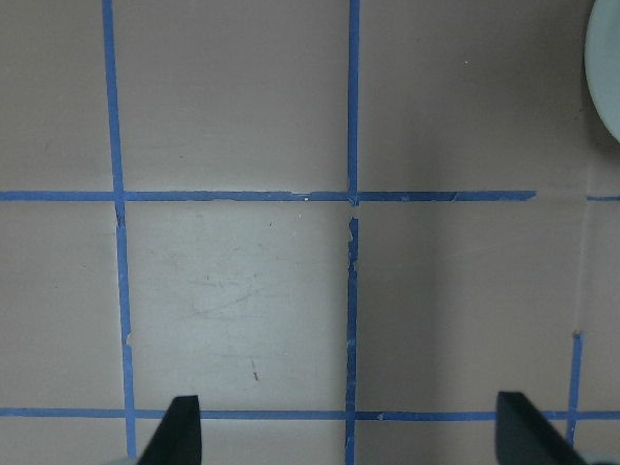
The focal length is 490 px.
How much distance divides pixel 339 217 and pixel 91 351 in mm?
299

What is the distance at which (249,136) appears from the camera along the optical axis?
0.480 metres

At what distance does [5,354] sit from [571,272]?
23.63 inches

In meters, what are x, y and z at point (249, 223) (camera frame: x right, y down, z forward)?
(-0.061, -0.009, 0.493)

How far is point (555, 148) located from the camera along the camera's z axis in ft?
1.575

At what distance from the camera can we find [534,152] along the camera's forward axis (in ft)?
1.577

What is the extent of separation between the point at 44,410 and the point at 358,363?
34.5cm

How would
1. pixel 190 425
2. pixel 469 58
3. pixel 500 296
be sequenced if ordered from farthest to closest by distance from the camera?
pixel 500 296 → pixel 469 58 → pixel 190 425

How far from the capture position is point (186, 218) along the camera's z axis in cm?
49.3

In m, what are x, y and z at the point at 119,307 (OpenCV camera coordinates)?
(-0.199, 0.078, 0.507)

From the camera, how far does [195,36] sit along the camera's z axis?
0.465m

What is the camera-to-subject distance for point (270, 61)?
469mm

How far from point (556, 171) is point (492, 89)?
104 mm

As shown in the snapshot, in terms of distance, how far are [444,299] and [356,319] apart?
0.093 meters

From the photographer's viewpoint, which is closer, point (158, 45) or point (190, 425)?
point (190, 425)

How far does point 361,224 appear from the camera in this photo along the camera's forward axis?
0.493 m

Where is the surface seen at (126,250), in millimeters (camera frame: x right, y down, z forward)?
(-189, 19, 498)

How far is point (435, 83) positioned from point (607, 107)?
15.8 cm

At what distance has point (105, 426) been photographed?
1.733 ft

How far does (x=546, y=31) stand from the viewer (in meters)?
0.463

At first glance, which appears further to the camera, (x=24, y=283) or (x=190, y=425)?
(x=24, y=283)

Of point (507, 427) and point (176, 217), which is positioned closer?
point (507, 427)

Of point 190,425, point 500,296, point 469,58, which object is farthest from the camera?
point 500,296
